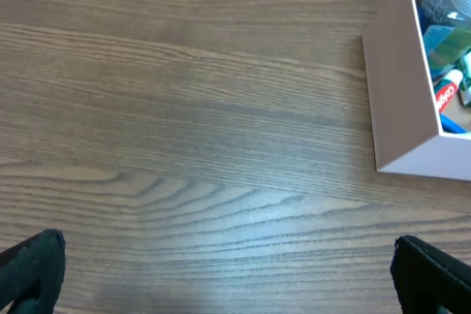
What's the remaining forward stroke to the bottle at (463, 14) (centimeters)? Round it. 26
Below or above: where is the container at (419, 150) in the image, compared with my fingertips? Above.
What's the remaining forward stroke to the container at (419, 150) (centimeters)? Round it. 18
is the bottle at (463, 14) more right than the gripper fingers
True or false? True.
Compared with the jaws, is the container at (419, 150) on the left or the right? right
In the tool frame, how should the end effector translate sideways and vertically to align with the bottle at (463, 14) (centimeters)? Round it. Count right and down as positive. (22, -3)
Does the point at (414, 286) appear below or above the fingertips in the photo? Below.
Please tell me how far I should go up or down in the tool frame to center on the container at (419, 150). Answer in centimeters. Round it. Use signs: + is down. 7
